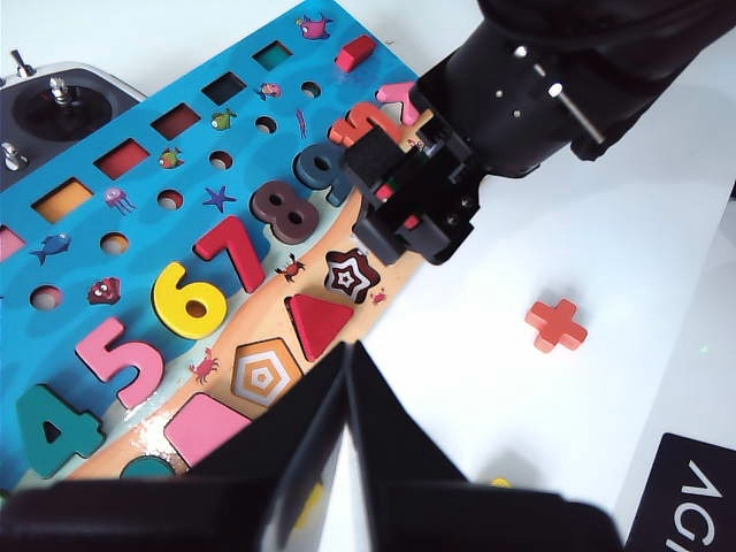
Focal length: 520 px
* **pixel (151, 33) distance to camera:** 44 centimetres.
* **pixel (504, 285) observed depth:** 35 centimetres.
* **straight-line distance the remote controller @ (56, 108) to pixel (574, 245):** 35 centimetres.
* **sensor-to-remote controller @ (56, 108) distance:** 32 centimetres.
